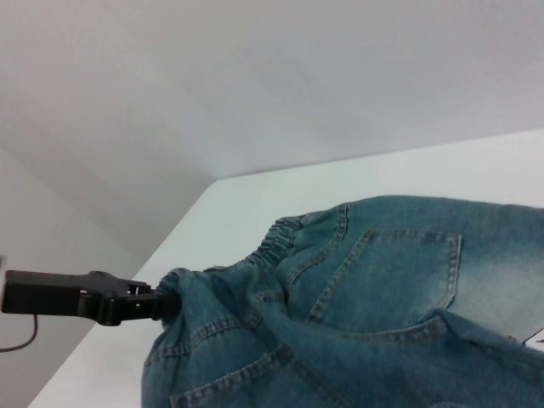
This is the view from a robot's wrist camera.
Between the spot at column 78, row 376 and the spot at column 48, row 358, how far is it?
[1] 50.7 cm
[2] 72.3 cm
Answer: [1]
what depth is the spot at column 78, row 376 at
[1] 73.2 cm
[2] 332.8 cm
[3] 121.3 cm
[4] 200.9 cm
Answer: [1]
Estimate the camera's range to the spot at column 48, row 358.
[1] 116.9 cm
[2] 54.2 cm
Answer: [1]
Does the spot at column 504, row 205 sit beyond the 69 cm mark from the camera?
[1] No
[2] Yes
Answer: [1]
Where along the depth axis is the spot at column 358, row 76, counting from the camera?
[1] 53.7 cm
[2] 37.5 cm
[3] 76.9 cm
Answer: [1]
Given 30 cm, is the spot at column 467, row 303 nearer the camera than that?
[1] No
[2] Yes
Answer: [1]
